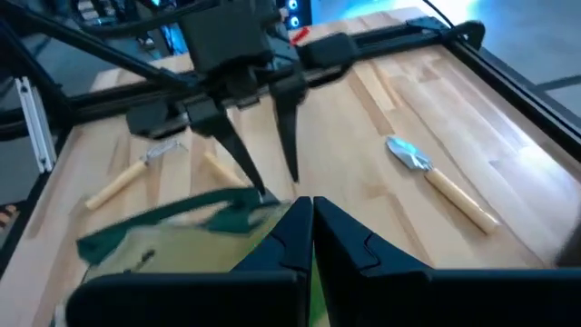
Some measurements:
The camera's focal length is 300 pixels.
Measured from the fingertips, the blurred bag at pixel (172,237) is 13.8 cm away.
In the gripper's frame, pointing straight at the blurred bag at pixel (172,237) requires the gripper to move down.
